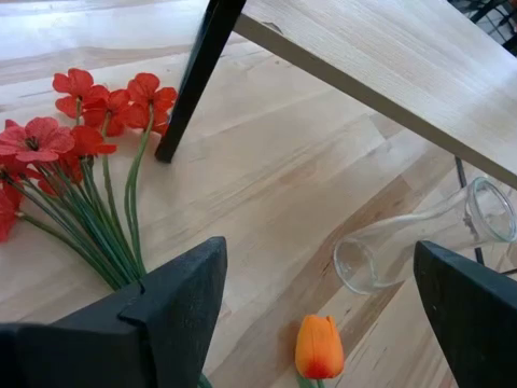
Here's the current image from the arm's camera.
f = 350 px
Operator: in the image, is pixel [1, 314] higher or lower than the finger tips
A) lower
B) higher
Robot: A) lower
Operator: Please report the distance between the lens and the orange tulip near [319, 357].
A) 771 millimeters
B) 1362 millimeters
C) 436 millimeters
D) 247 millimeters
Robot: D) 247 millimeters
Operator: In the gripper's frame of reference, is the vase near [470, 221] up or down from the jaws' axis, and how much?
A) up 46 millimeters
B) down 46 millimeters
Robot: B) down 46 millimeters
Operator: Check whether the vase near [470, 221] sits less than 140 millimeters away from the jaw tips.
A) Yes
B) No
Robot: B) No
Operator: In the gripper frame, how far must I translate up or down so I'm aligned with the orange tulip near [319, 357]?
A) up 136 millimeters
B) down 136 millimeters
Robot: B) down 136 millimeters
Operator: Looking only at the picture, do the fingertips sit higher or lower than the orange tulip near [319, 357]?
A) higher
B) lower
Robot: A) higher
